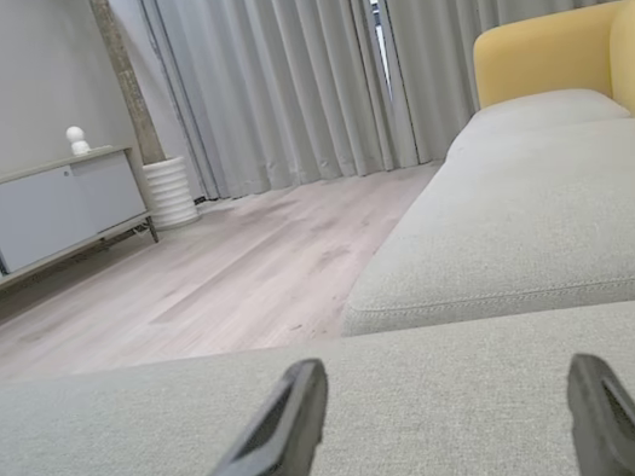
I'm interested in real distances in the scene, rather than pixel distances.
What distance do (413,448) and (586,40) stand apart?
8.544 ft

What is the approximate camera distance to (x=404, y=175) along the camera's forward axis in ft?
11.54

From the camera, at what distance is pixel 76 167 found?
2863mm

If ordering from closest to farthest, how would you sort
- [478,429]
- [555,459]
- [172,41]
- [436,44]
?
[555,459] → [478,429] → [436,44] → [172,41]

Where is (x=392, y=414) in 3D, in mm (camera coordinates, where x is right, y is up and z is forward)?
(42, -103, 338)

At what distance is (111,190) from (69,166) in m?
0.26

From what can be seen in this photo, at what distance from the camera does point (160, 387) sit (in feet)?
1.62

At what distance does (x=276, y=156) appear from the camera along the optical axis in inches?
161.62

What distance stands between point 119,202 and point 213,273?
918mm

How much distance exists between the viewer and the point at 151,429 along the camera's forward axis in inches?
16.25

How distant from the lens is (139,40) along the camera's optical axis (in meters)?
4.07

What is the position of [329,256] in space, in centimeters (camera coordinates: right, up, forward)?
(4.7, -6.9, 222.4)

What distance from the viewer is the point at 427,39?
358.8cm

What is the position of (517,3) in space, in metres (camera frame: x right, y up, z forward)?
(1.105, 1.306, 3.361)

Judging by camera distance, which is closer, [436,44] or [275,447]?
[275,447]

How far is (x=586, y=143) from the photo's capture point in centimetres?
114.4

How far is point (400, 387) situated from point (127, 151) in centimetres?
303.3

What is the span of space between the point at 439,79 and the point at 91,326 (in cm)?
243.5

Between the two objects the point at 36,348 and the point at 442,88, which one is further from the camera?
the point at 442,88

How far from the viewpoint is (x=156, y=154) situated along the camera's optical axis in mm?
3638

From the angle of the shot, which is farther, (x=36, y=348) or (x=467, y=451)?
(x=36, y=348)

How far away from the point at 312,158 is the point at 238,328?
2.42 meters

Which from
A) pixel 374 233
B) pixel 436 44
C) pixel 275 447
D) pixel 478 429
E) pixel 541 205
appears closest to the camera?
pixel 275 447
